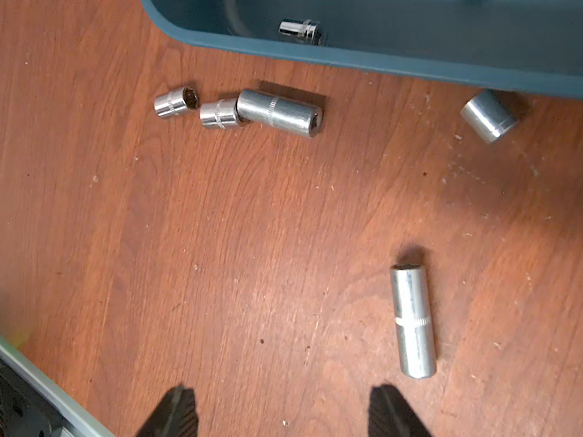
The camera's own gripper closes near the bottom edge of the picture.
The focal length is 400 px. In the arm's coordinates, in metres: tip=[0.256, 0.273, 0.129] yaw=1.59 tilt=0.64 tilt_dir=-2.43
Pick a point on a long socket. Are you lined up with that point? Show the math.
Long socket: at (414, 322)
Where the gripper would land if lowered vertically: (391, 297)
Offset right in the image: about 0.013 m
Offset up in the image: about -0.006 m
Image right, in the arm's axes = (cos(yaw), sin(yaw)) = (cos(1.59), sin(1.59)) = (-0.019, 1.000)
Image up, in the arm's axes = (-sin(yaw), cos(yaw)) = (-1.000, -0.019)
Move = offset right * image right + offset up * image up = 0.013 * (-0.019, 1.000) + (-0.006) * (-1.000, -0.019) = (0.006, 0.013) m
Target = tip + move = (0.256, 0.273) + (0.006, 0.013) = (0.262, 0.286) m
Distance to move = sqrt(0.006^2 + 0.013^2) = 0.014 m
Lined up (within 0.02 m)? 0.014 < 0.02, so yes
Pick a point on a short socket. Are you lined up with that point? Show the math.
Short socket: at (488, 114)
Where the gripper would land if lowered vertically: (391, 297)
Offset right in the image: about 0.045 m
Offset up in the image: about 0.082 m
Image right, in the arm's axes = (cos(yaw), sin(yaw)) = (cos(1.59), sin(1.59)) = (-0.019, 1.000)
Image up, in the arm's axes = (-sin(yaw), cos(yaw)) = (-1.000, -0.019)
Move = offset right * image right + offset up * image up = 0.045 * (-0.019, 1.000) + 0.082 * (-1.000, -0.019) = (-0.083, 0.043) m
Target = tip + move = (0.256, 0.273) + (-0.083, 0.043) = (0.173, 0.316) m
Distance to move = sqrt((-0.083)^2 + 0.043^2) = 0.093 m
Lined up (within 0.02 m)? 0.093 >= 0.02, so no
